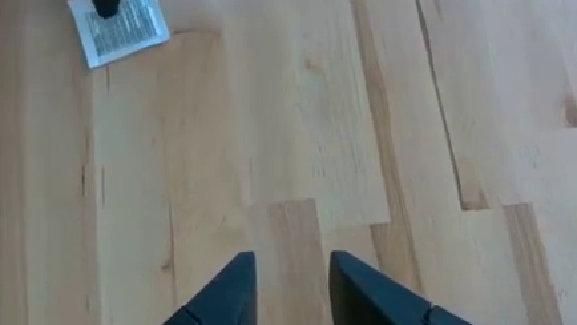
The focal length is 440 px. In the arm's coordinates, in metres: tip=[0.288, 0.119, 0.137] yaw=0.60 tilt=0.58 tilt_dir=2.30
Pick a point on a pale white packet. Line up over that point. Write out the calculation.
Pale white packet: pixel (117, 36)
Going straight down, the gripper lands at: (300, 287)
Error right in the image ≈ -0.120 m
Error up in the image ≈ 0.163 m
Image right, in the arm's axes = (cos(yaw), sin(yaw)) = (cos(0.60), sin(0.60)) = (0.825, 0.565)
Image up, in the arm's axes = (-sin(yaw), cos(yaw)) = (-0.565, 0.825)
Move = error right × image right + error up × image up = -0.120 × (0.825, 0.565) + 0.163 × (-0.565, 0.825) = (-0.191, 0.067) m
New position = tip + move = (0.288, 0.119) + (-0.191, 0.067) = (0.097, 0.186) m
Distance to move = √((-0.191)² + 0.067²) = 0.202 m
Lined up already (within 0.02 m)? 0.202 ≥ 0.02, so no
